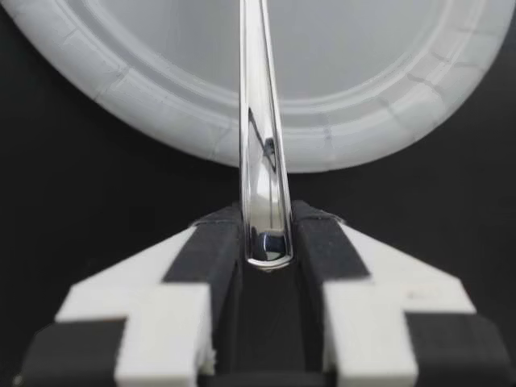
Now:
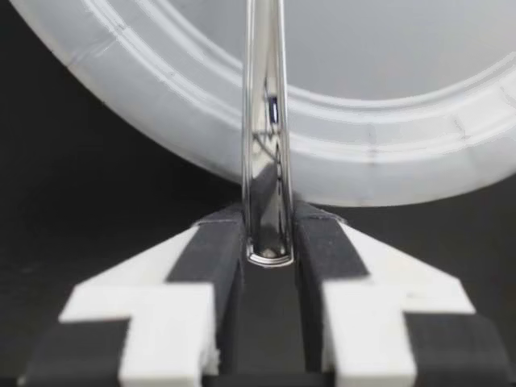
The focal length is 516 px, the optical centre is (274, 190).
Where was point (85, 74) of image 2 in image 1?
[107, 103]
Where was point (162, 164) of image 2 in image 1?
[173, 164]
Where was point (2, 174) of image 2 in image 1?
[56, 190]
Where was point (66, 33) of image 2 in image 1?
[90, 77]
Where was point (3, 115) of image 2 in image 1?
[52, 146]
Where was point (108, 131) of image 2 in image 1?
[129, 146]
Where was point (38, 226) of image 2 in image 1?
[88, 227]
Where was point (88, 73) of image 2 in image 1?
[109, 102]
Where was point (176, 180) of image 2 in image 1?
[186, 175]
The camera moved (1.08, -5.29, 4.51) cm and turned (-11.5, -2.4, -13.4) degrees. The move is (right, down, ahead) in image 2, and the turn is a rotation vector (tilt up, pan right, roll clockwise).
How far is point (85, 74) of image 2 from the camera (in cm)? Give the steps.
In image 1: (107, 103)
Lens distortion: small
With the camera's turn undone = (107, 103) rotated by (11.5, 2.4, 13.4) degrees = (159, -43)
Disparity in y = -43 - 74 = -117 px
Pixels from centre = -43 - 190 = -233 px
Depth = (focal length * move down - pixels from centre * move ahead) / disparity = (516 * (-5.29) - (-233) * 4.51) / (-117) = (-2729.64 - (-1050.83)) / (-117) = -1678.81 / (-117) = 14.3 cm
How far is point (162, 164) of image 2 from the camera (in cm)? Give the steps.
In image 1: (173, 164)
Lens distortion: small
With the camera's turn undone = (173, 164) rotated by (11.5, 2.4, 13.4) degrees = (213, 38)
Disparity in y = 38 - 164 = -126 px
Pixels from centre = 38 - 190 = -152 px
Depth = (focal length * move down - pixels from centre * move ahead) / disparity = (516 * (-5.29) - (-152) * 4.51) / (-126) = (-2729.64 - (-685.52)) / (-126) = -2044.12 / (-126) = 16.2 cm
